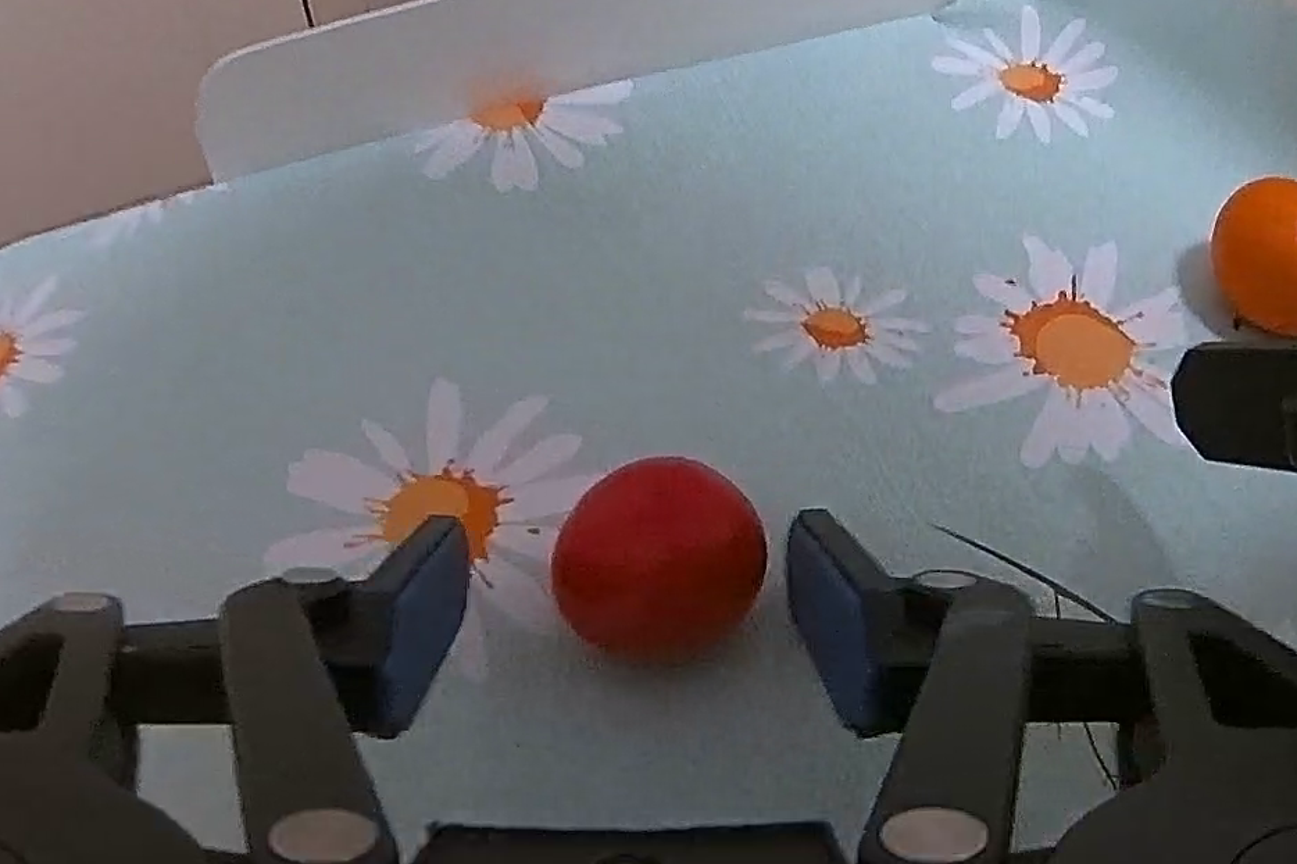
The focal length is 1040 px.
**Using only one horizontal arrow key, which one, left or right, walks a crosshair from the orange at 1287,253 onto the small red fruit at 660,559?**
Left.

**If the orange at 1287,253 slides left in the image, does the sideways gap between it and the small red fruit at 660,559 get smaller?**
Yes.

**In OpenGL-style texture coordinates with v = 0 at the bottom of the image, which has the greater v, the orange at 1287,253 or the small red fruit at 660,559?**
The orange.

